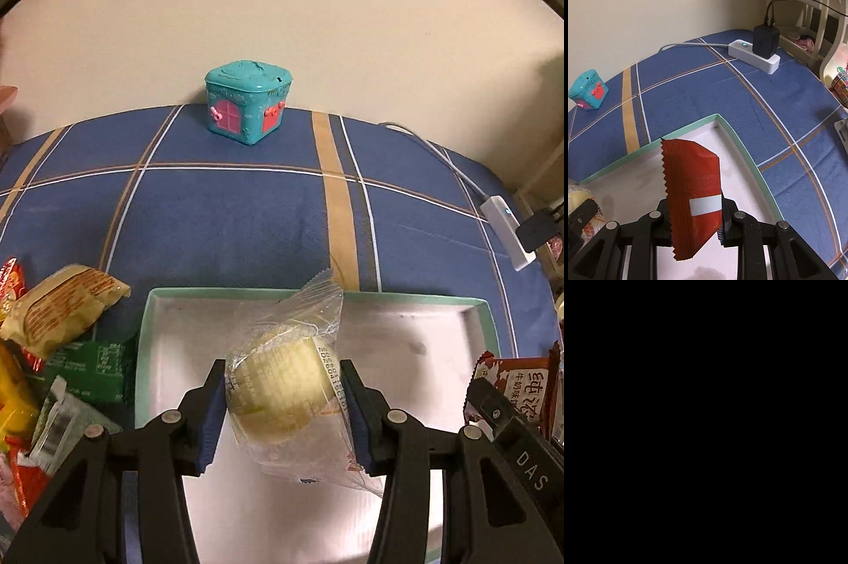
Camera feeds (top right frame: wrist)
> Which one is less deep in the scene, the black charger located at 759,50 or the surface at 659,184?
the surface at 659,184
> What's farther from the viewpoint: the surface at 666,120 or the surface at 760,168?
the surface at 666,120
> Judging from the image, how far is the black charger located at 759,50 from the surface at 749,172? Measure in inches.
approx. 9.2 inches
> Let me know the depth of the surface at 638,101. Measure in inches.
approx. 10.2 inches
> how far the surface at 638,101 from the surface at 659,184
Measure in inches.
approx. 6.8 inches
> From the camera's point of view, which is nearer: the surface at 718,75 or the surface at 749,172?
the surface at 749,172
